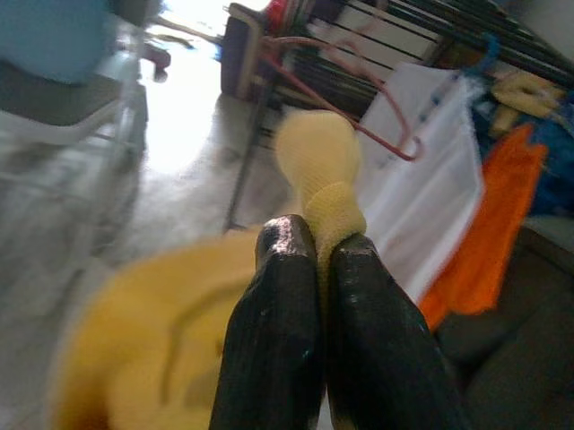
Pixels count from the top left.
Input: depth check: the cloth at (317, 157) vs the spot at (515, 117), which is farther
Output: The spot at (515, 117)
Input: Quick one: the spot at (427, 224) or the spot at (365, 306), which is farther out from the camera?
Output: The spot at (427, 224)
Input: Distance, the spot at (91, 117) to the cloth at (317, 157)?
Output: 0.854 m
